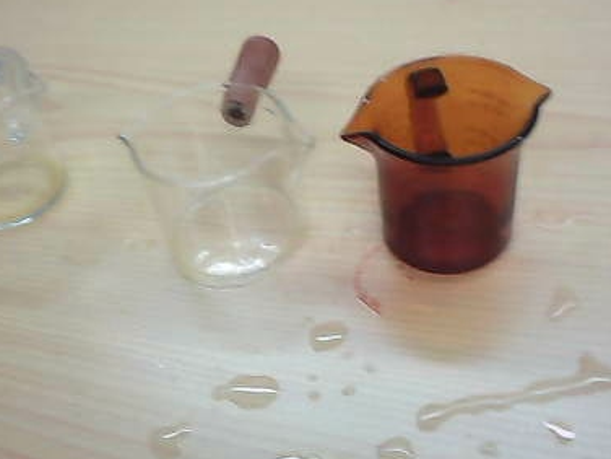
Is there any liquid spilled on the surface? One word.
Yes
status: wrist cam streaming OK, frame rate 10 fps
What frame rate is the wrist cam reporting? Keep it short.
10 fps
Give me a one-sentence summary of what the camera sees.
Small glass pouring cups, clear and amber, sit on a pale wood-grain surface with spilled liquid in front of them.
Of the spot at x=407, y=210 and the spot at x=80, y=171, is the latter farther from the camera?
yes
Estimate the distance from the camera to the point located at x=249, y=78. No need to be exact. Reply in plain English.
The point located at x=249, y=78 is at a depth of 31 cm.
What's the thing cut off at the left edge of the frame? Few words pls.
Part of a clear glass vessel
